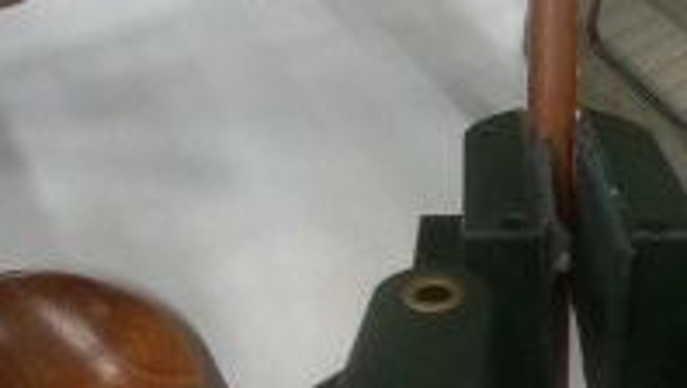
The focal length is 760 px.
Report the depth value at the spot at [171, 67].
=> Looks like 0.273 m.
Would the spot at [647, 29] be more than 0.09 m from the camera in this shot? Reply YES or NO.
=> YES.
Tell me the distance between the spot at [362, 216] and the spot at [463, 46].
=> Looks like 0.080 m.
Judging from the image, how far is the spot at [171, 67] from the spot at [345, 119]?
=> About 0.065 m.
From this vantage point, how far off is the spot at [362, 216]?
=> Approximately 0.233 m.
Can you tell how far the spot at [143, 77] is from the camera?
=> Somewhere near 0.272 m.
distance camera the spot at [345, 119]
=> Estimated at 0.254 m.
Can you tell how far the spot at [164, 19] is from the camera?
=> 0.288 m.
